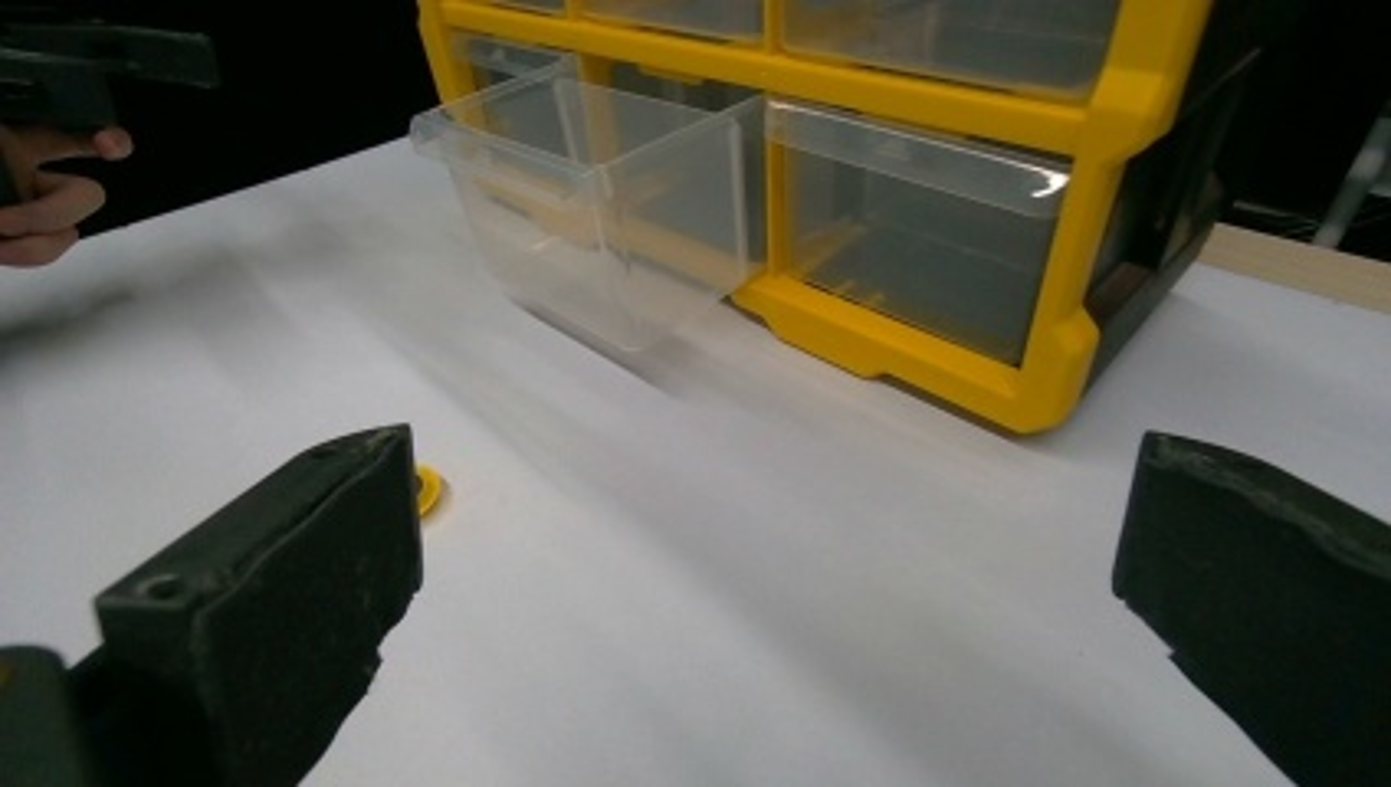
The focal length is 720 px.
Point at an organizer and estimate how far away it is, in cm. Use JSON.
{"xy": [913, 172], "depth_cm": 23.8}
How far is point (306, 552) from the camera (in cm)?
6.7
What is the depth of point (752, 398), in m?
0.299
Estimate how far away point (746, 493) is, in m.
0.259
